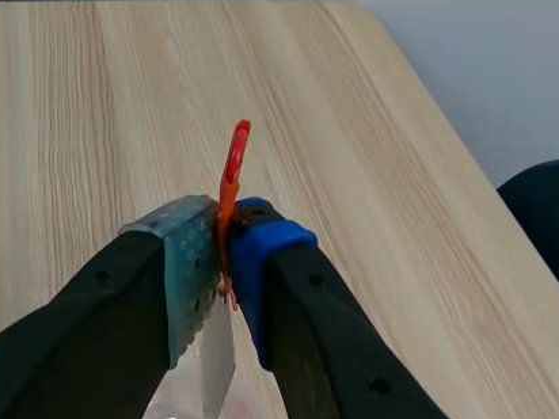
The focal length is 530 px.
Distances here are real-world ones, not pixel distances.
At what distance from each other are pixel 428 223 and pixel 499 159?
1.341ft

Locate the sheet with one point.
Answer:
(219, 373)

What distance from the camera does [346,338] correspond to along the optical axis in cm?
7.5

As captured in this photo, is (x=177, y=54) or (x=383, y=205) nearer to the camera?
(x=383, y=205)

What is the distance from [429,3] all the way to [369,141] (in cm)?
27.5

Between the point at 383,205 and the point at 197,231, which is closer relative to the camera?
the point at 197,231

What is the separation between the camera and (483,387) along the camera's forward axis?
0.447 meters

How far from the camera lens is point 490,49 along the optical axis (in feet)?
2.488

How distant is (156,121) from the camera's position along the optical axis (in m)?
0.566

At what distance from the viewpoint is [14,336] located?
7.1 cm

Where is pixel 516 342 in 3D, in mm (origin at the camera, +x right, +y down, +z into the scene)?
(213, 120, 479)

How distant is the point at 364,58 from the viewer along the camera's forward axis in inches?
27.54

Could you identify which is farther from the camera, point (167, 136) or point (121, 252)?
point (167, 136)

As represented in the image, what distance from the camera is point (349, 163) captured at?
57.9 cm

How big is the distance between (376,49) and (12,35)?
455 millimetres

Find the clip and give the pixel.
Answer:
(235, 159)

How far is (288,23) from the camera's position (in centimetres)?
72.0

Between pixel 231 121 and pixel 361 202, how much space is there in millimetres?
169

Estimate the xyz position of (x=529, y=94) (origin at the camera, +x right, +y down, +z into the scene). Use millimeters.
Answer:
(371, -171, 784)
